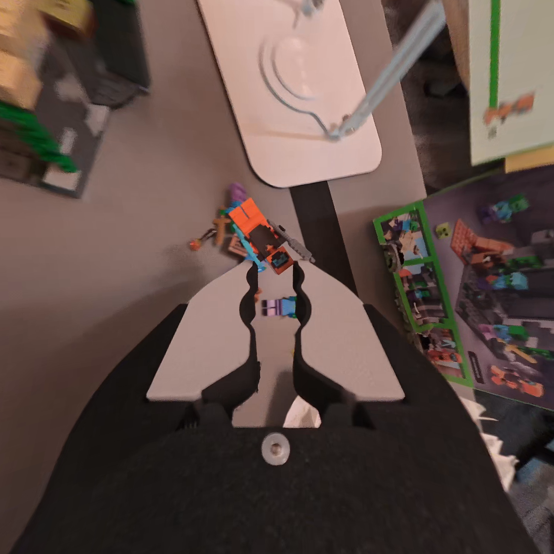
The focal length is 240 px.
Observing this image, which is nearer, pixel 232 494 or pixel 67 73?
pixel 232 494

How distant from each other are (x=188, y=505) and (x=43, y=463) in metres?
0.212

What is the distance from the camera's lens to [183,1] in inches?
8.86

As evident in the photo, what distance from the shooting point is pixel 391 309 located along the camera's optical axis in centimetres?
28.3

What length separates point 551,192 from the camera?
0.520 feet

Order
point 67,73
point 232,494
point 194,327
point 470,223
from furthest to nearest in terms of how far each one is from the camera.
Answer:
point 470,223 → point 67,73 → point 194,327 → point 232,494

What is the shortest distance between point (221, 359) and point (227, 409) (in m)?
0.016

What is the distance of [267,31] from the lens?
24.8cm

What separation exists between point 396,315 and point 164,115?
31.2cm

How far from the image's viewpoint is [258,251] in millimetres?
136

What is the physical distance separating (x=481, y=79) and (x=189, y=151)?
0.666ft

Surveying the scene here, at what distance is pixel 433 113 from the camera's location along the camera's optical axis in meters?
1.390

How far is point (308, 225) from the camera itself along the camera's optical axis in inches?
9.99

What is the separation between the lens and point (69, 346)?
0.577 feet

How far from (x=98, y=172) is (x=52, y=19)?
0.094 m

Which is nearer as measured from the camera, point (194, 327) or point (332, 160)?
point (194, 327)

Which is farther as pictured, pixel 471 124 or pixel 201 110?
pixel 201 110

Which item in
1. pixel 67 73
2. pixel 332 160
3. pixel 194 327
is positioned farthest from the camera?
pixel 332 160

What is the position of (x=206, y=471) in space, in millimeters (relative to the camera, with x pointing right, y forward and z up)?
(-13, 46, -37)

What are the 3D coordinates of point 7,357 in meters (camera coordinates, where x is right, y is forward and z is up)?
(-0.184, 0.164, -0.056)

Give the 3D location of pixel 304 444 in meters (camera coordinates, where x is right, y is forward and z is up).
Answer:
(0.006, 0.050, -0.035)

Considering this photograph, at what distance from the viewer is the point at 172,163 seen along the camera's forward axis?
0.692 ft

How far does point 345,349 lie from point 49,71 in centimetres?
19.8
